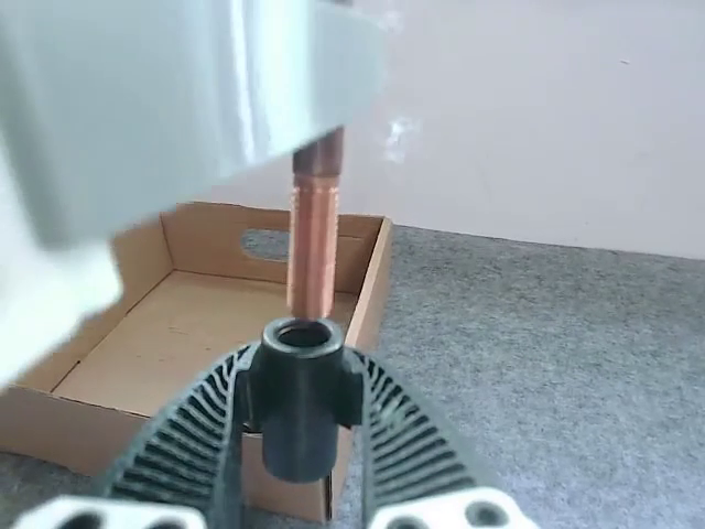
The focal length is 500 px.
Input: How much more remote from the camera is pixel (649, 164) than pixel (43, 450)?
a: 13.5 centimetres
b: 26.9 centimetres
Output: a
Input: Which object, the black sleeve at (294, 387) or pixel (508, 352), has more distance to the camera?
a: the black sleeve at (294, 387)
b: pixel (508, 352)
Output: b
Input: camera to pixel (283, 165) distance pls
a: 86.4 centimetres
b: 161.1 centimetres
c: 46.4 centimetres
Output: c
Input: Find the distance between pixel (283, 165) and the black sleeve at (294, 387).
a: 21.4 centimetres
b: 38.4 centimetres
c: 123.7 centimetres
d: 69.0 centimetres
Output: b
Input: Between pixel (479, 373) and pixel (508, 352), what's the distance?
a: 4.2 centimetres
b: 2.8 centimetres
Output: b
